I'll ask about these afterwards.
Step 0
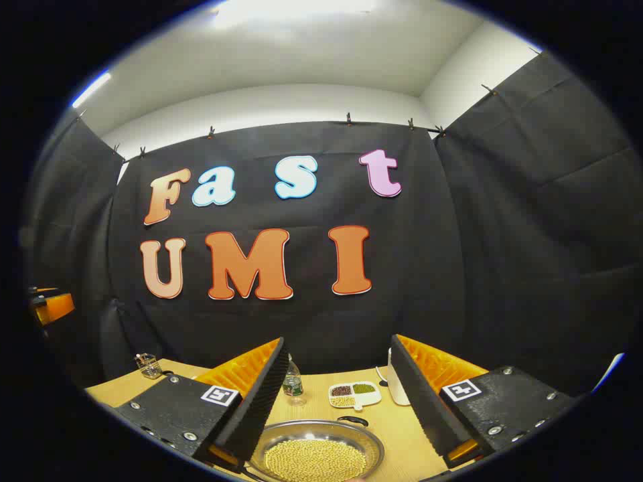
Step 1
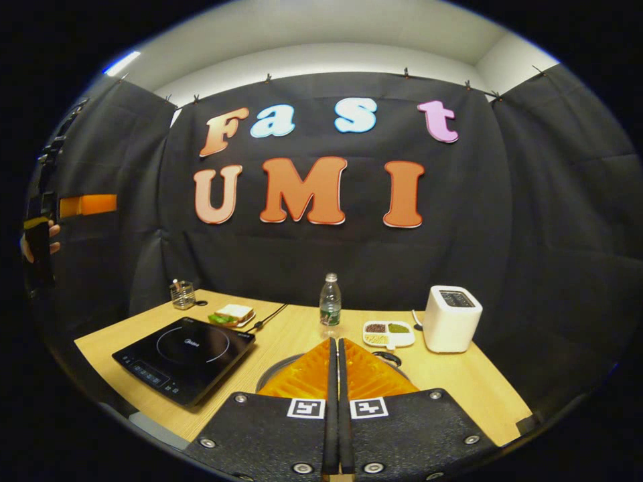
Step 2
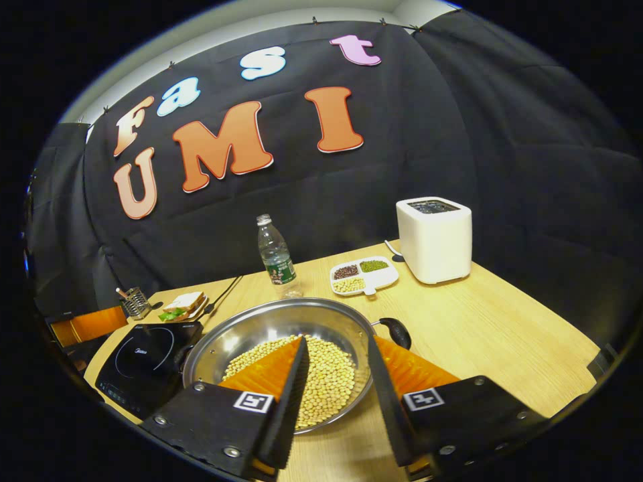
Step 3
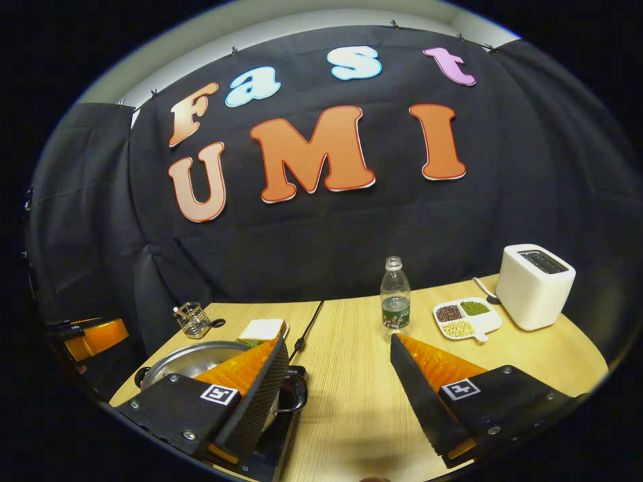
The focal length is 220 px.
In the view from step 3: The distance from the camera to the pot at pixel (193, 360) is 11.0 inches.
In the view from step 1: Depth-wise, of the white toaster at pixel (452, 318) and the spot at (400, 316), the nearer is the white toaster at pixel (452, 318).
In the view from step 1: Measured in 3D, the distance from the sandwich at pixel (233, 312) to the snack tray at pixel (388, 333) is 19.0 inches.
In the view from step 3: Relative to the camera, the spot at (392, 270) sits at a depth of 14.5 inches.
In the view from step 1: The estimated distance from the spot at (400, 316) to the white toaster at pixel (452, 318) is 11.3 inches.
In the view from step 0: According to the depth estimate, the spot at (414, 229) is 35.5 inches from the camera.
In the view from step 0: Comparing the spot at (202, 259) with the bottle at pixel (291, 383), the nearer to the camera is the bottle at pixel (291, 383).
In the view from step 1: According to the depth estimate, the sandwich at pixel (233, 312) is 23.9 inches from the camera.
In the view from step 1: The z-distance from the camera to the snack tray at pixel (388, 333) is 21.5 inches.
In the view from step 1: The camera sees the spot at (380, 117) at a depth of 31.0 inches.
